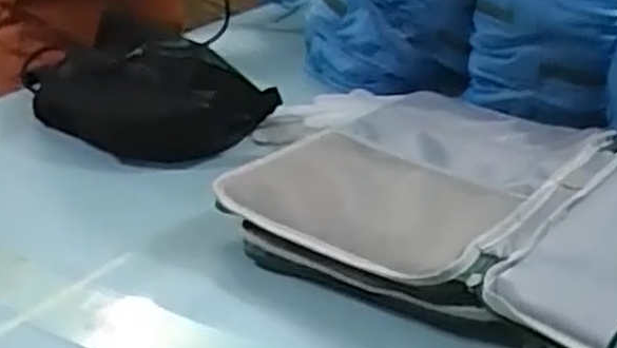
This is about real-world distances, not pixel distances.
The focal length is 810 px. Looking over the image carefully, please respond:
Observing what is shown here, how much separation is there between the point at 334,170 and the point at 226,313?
15.7cm

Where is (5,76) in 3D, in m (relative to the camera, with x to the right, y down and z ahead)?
(-0.425, -0.138, 1.214)

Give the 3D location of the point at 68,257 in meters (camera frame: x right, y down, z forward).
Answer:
(-0.178, 0.063, 0.632)

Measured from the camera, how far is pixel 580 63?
76.8 centimetres

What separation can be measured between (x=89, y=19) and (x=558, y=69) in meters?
0.664

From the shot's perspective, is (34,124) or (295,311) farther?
(34,124)

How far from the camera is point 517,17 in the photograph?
79.9cm

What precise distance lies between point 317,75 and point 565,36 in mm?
318

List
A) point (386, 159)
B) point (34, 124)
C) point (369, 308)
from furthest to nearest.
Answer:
1. point (34, 124)
2. point (386, 159)
3. point (369, 308)

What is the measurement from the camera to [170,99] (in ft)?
2.665

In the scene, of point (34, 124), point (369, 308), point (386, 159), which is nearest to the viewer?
point (369, 308)

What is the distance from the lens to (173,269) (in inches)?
24.28

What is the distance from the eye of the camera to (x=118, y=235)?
656mm

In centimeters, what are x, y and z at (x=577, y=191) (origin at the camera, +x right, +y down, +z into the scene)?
(20.5, 1.3, 59.9)

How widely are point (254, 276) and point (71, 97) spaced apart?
337mm

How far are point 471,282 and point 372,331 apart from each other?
7.6 cm

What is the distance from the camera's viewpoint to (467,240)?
1.798 feet

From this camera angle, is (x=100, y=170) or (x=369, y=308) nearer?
(x=369, y=308)

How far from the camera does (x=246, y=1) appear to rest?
1.350 metres

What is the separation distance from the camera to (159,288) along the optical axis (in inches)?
23.63

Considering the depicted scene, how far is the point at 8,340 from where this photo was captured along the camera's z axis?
1.783 feet

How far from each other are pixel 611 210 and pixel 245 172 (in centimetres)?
28.4
